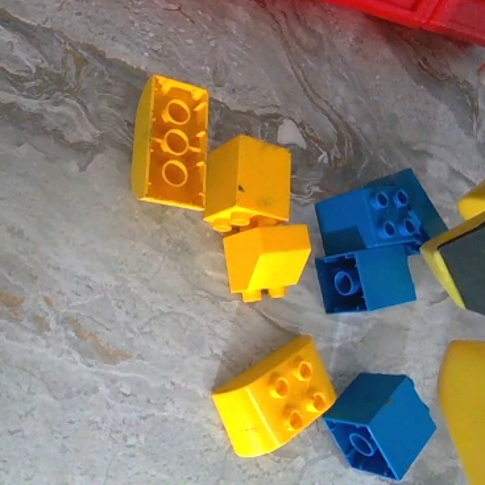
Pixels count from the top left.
<question>Reading the photo right to left like a line of Arabic text, do you come to the blue lego at (380, 423) after or before the photo's centre?</question>
<answer>Before.</answer>
<question>If the blue brick at (392, 211) should be pushed toward the orange lego at (171, 116), do the fingers go on its right or left side in the camera image?</question>
<answer>Right.</answer>
<question>Viewing this image upside down (turned, not mirrored), which side of the blue brick at (392, 211) is the orange lego at (171, 116) on, right or left?</question>
<answer>Right.</answer>
<question>With a horizontal ruler's zero at the left edge of the photo, which has the smaller reading, the yellow brick at (272, 402) or the blue lego at (380, 423)?</question>
<answer>The yellow brick.</answer>
<question>Trimming the picture strip by strip from its top, does the blue lego at (380, 423) survive longer than the blue brick at (392, 211)?</question>
<answer>Yes.</answer>
